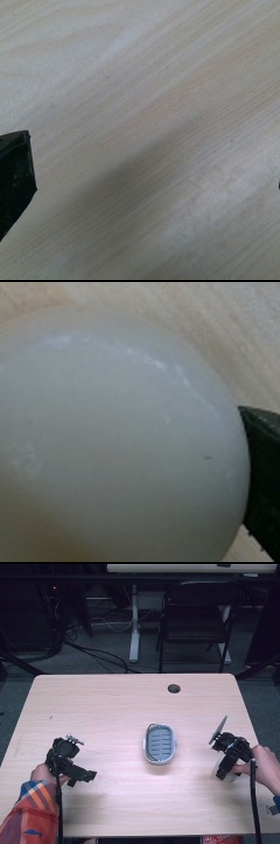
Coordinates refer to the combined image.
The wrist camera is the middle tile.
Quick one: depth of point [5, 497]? 7.8 cm
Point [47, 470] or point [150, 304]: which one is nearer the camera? Point [47, 470]
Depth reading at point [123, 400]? 7.6 cm
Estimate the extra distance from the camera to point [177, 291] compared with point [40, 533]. 3.5 cm
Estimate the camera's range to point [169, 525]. 8.4 cm
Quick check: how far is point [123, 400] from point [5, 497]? 2.6 cm
